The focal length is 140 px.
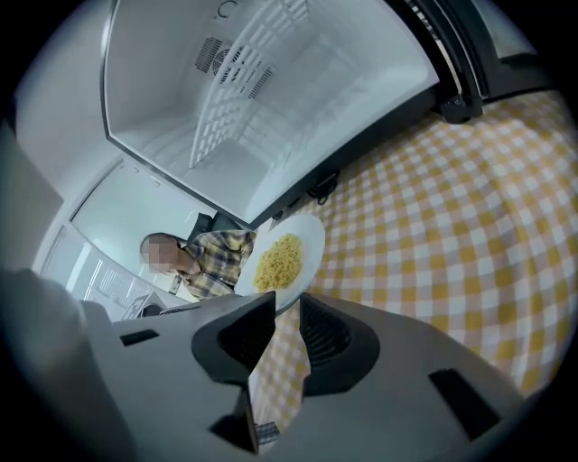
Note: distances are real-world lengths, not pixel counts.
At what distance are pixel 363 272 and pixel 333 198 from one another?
0.12 meters

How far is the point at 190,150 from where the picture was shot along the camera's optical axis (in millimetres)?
249

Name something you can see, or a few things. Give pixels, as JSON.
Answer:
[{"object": "plate", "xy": [284, 258]}]

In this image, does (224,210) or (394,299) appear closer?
(394,299)

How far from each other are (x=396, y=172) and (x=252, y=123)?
1.146 feet

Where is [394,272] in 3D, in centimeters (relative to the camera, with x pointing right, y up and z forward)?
(7.9, -3.4, 8.5)

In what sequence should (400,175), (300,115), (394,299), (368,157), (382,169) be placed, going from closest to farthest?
(394,299) < (400,175) < (382,169) < (368,157) < (300,115)

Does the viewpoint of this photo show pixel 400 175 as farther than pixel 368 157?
No

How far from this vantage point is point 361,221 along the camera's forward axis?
5.24 inches

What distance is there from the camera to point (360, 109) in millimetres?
127

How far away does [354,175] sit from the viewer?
0.569 feet

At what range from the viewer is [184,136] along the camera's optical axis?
9.75 inches

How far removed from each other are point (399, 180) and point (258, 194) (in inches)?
10.84

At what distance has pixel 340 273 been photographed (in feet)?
0.41

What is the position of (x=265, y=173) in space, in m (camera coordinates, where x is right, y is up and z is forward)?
(-0.070, 0.153, 0.372)

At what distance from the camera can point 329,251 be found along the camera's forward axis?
0.15m

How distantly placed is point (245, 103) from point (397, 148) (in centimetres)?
34.3

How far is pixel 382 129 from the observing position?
11.1 cm
